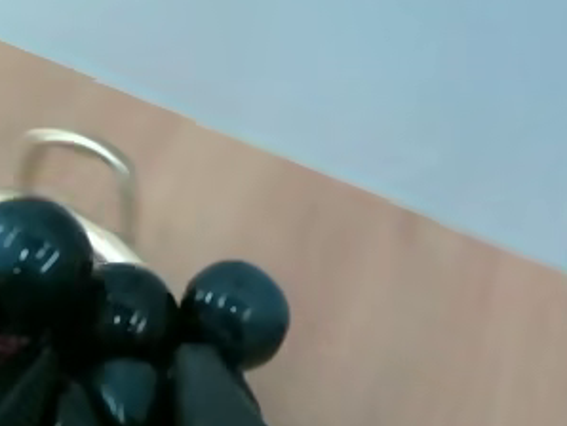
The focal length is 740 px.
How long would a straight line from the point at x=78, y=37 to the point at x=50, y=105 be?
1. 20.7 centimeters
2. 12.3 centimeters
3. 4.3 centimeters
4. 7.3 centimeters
3. 4.3 centimeters

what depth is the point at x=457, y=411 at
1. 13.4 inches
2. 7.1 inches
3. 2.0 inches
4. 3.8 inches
1. 13.4 inches

